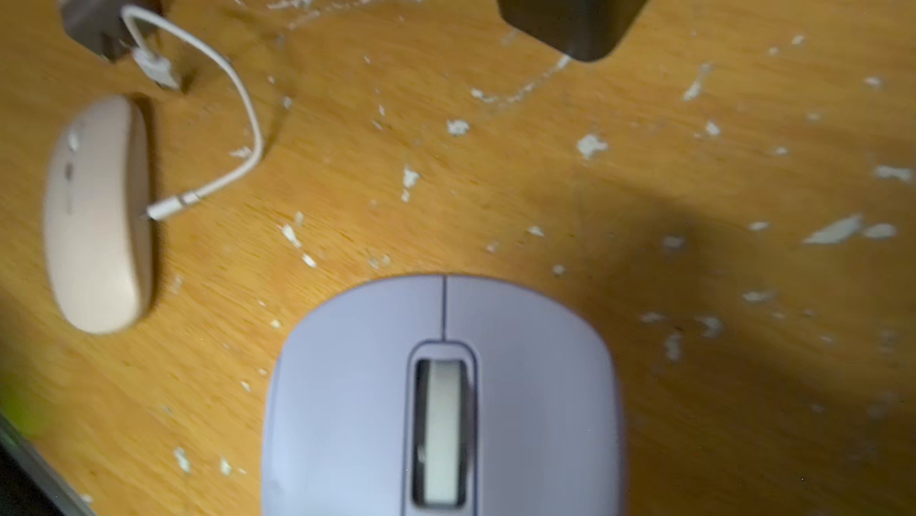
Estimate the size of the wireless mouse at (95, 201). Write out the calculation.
Real size ≈ 10.5 cm
Opposite edges: (93, 105), (100, 333)
Size in pixels = sqrt((100 - 93)^2 + (333 - 105)^2) = 228 px
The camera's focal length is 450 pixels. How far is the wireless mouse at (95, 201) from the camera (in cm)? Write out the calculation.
Distance = focal length * real size / size in pixels = 450 * 10.5 / 228 = 20.7 cm
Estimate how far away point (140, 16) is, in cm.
20.5
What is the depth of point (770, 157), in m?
0.14
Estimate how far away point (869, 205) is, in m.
0.13
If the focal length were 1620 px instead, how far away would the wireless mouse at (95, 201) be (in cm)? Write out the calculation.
Distance = focal length * real size / size in pixels = 1620 * 10.5 / 228 = 74.6 cm
